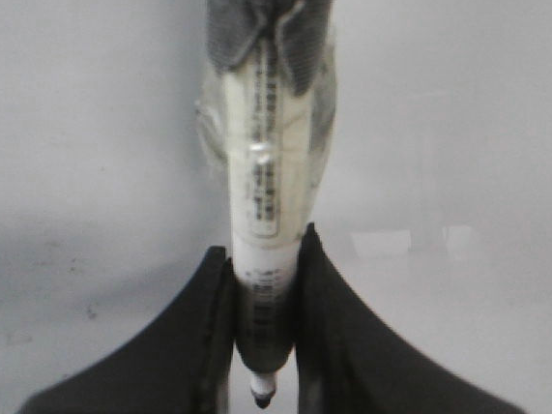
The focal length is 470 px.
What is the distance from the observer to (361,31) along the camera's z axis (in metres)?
0.11

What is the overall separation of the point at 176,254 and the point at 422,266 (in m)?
0.08

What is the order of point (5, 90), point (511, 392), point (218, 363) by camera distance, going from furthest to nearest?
1. point (511, 392)
2. point (5, 90)
3. point (218, 363)

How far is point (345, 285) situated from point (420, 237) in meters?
0.06

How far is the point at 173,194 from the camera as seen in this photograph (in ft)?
0.42

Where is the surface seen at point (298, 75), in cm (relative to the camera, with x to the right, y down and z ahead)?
(0.4, -2.2, 8.0)

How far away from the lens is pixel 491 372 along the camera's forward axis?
0.629 ft

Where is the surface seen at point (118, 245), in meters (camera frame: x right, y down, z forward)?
(-0.045, 0.011, 0.136)

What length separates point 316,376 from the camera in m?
0.09

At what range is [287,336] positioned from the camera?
4.78 inches

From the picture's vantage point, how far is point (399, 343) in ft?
0.26

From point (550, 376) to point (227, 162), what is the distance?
0.572 feet

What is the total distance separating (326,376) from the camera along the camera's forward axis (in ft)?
0.27

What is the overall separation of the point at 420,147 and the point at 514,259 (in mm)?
58

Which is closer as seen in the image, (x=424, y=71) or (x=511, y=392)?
(x=424, y=71)

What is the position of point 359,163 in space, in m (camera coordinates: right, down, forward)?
(0.023, -0.012, 0.132)

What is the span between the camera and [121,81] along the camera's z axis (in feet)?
0.36

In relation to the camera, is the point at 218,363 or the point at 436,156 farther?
the point at 436,156

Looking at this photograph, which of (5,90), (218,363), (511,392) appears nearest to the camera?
(218,363)

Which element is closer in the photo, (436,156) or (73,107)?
(73,107)

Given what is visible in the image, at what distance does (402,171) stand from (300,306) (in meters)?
0.05

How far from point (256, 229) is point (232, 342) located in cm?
3.3

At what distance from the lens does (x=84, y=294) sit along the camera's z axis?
5.69 inches
